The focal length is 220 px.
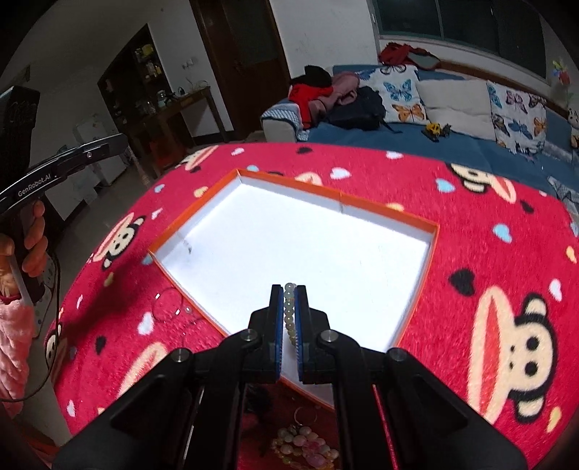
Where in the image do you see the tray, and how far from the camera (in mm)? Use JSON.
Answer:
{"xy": [301, 241], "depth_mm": 248}

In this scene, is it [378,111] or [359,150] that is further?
[378,111]

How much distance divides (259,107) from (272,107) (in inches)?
47.27

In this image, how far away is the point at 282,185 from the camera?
0.301 metres

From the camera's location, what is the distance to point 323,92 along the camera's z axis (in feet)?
3.854

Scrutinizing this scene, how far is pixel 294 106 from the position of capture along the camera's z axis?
1156mm

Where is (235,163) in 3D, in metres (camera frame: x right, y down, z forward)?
(-0.114, -0.151, 0.434)

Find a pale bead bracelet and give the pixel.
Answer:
[290,315]

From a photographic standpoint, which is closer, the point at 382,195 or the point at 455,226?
the point at 455,226

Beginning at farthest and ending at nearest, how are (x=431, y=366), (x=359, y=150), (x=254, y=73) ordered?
(x=254, y=73)
(x=359, y=150)
(x=431, y=366)

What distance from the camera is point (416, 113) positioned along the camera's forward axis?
3.679 ft

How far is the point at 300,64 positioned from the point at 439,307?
207.2cm

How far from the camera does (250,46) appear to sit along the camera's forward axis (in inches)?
64.44

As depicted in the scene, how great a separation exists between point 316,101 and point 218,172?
3.481 feet

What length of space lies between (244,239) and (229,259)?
0.108 ft

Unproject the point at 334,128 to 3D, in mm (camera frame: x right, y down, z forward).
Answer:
(265, -642, 1193)

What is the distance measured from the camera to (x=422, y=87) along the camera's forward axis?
1.050m

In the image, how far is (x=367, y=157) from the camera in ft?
1.131

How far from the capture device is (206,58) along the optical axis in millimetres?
1707
